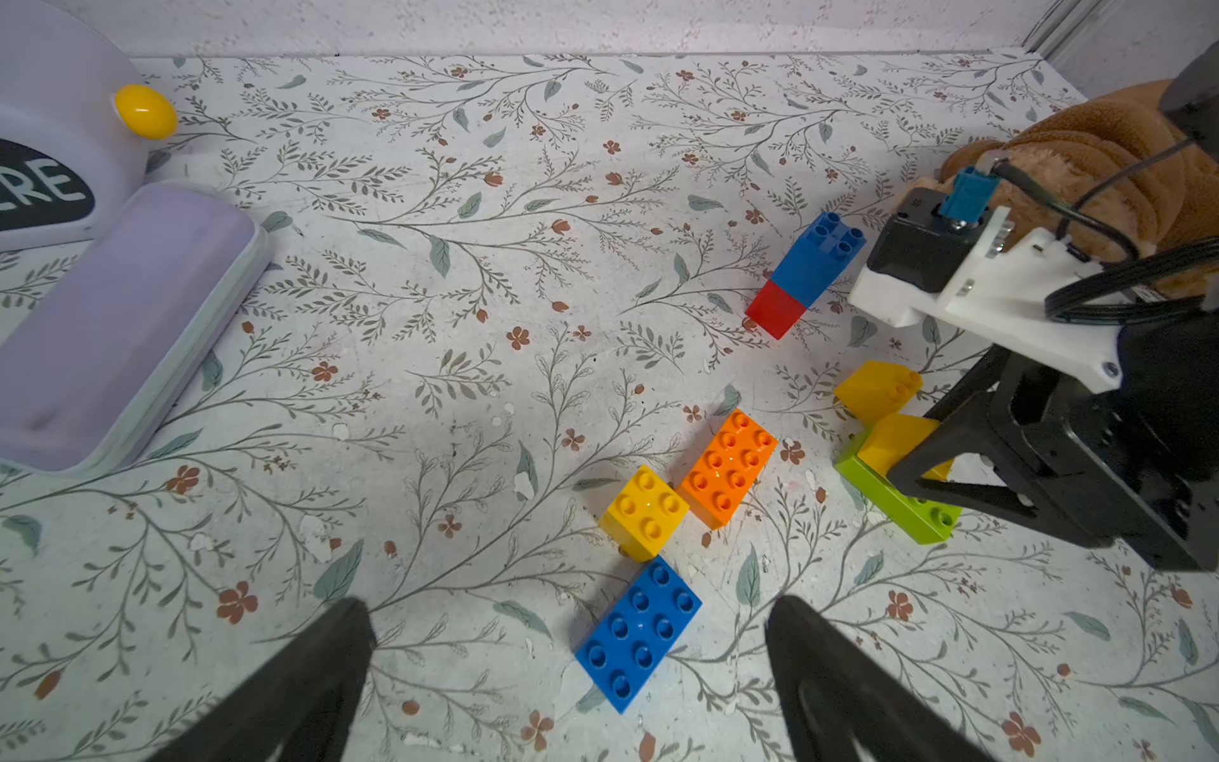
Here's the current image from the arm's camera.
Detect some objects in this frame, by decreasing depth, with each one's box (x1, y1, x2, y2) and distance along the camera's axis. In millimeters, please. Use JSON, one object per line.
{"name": "red toy brick", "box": [745, 281, 806, 340], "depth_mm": 301}
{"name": "blue toy brick", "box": [771, 212, 866, 308], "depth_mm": 257}
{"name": "orange toy brick", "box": [677, 410, 777, 530], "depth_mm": 244}
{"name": "purple plastic container", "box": [0, 184, 270, 476], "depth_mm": 220}
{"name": "blue toy brick", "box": [576, 557, 702, 714], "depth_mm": 208}

